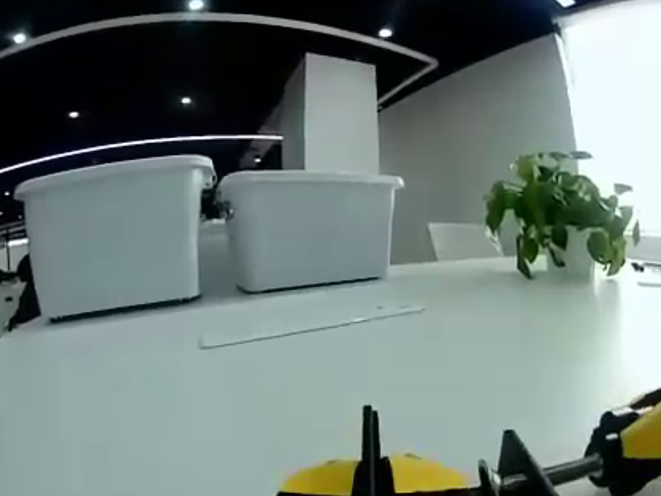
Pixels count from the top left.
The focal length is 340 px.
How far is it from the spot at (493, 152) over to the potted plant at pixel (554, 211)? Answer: 8.2 feet
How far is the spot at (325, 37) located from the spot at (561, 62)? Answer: 7.2 feet
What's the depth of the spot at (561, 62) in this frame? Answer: 6.3 feet
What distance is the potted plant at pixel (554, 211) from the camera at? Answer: 2.1 feet
